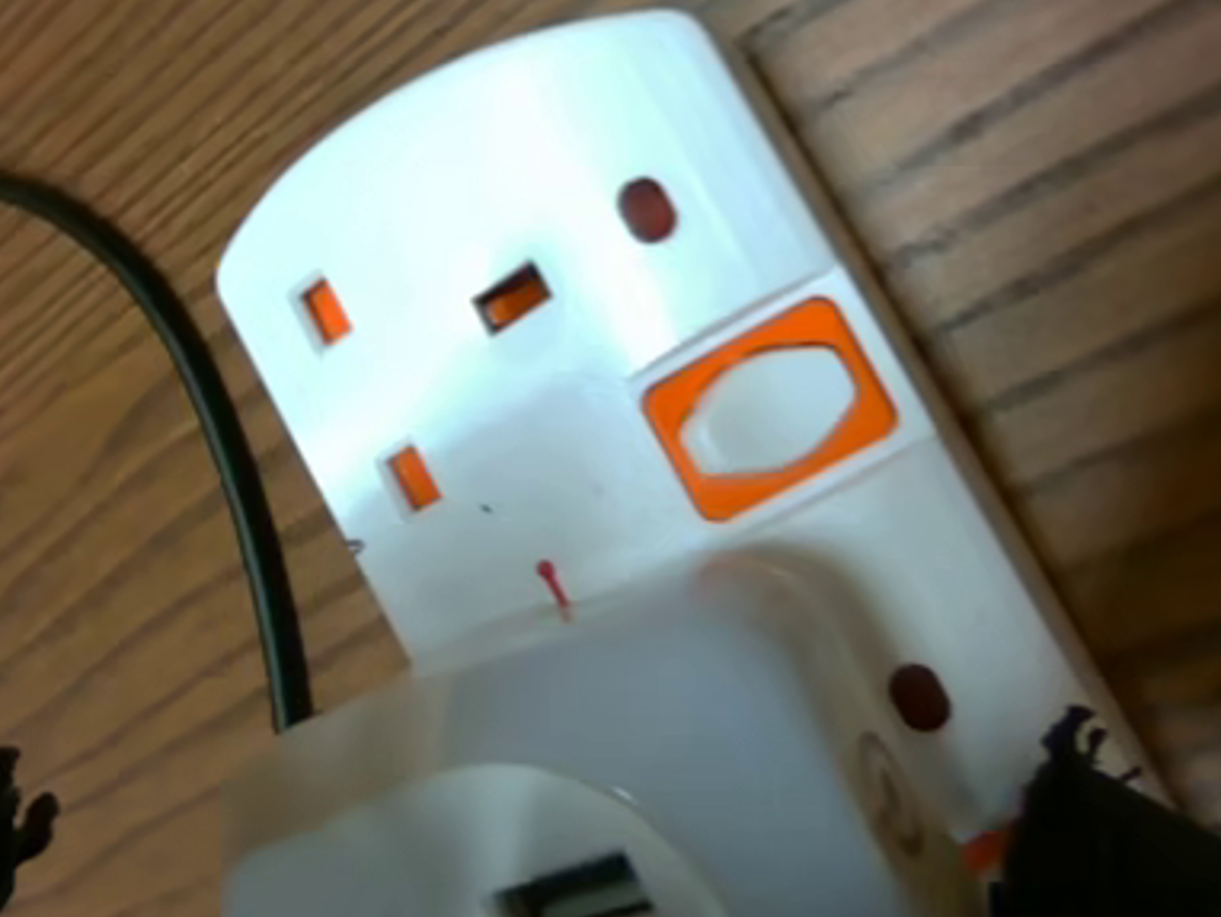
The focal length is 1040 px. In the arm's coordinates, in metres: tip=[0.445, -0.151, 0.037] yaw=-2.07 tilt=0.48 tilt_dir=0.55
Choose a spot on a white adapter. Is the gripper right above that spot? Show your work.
White adapter: pixel (752, 669)
Spot straight below the gripper: (515, 810)
Error right in the image ≈ 0.021 m
Error up in the image ≈ 0.020 m
Image right, in the arm's axes = (cos(yaw), sin(yaw)) = (cos(-2.07), sin(-2.07)) = (-0.479, -0.878)
Image up, in the arm's axes = (-sin(yaw), cos(yaw)) = (0.878, -0.479)
Move = error right * image right + error up * image up = 0.021 * (-0.479, -0.878) + 0.020 * (0.878, -0.479) = (0.008, -0.028) m
Target = tip + move = (0.445, -0.151) + (0.008, -0.028) = (0.453, -0.179) m
Distance to move = sqrt(0.008^2 + (-0.028)^2) = 0.029 m
Lined up (within 0.02 m)? 0.029 >= 0.02, so no
